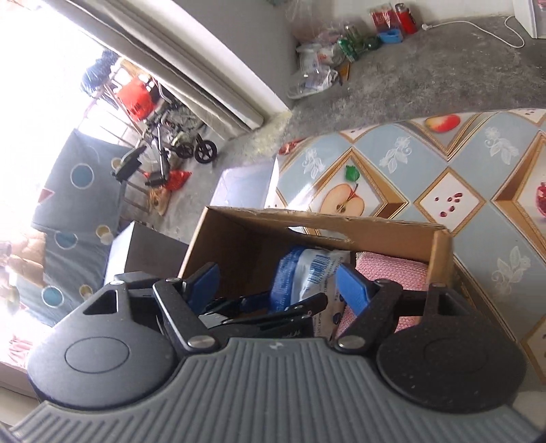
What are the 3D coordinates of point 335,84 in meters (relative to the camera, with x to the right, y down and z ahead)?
(0.319, -0.673, 1.261)

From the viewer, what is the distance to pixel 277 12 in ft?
4.15

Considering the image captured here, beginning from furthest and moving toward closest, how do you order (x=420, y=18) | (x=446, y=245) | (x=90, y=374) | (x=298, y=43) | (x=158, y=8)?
(x=298, y=43) → (x=420, y=18) → (x=158, y=8) → (x=446, y=245) → (x=90, y=374)

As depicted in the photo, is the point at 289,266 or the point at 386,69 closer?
the point at 289,266

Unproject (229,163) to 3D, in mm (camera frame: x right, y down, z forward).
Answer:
(-303, -281, 1592)

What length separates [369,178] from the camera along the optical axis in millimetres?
349

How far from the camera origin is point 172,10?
0.86 m

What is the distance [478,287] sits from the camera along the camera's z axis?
19.9cm

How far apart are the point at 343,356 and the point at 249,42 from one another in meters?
1.45

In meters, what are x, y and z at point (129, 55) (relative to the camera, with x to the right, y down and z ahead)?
(-0.777, -0.803, 1.001)

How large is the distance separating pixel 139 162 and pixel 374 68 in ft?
5.55

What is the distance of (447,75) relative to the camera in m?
0.82

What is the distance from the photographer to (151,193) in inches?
82.66

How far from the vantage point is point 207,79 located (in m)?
1.24

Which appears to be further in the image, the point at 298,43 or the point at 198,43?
the point at 298,43

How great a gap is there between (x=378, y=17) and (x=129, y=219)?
8.212 ft

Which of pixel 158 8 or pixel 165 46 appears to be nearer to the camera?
pixel 158 8

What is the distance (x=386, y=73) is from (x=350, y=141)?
3.132 feet

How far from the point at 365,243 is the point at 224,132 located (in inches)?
61.47

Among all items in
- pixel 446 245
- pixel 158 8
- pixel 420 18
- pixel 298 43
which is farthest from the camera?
pixel 298 43

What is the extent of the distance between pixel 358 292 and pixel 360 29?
5.498ft

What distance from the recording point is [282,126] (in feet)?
4.58

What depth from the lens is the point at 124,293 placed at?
0.07m
